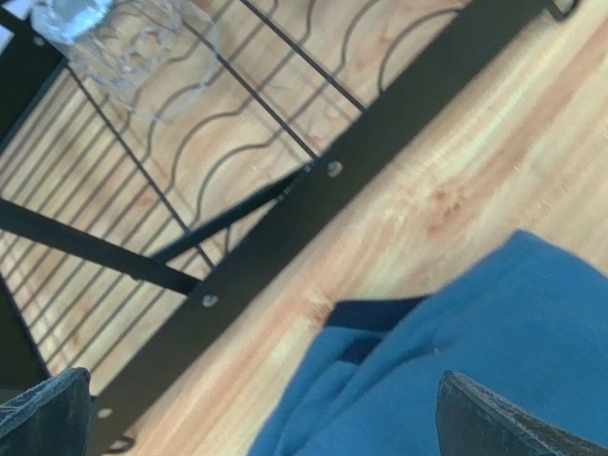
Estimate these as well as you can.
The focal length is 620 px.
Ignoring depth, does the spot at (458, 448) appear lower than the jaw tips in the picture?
Yes.

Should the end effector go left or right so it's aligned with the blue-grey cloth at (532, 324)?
My answer: right.

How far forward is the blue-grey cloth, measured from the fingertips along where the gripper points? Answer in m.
Roughly 0.085m ahead of the tips.

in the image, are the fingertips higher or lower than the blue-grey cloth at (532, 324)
In the image, the fingertips appear lower than the blue-grey cloth at (532, 324).

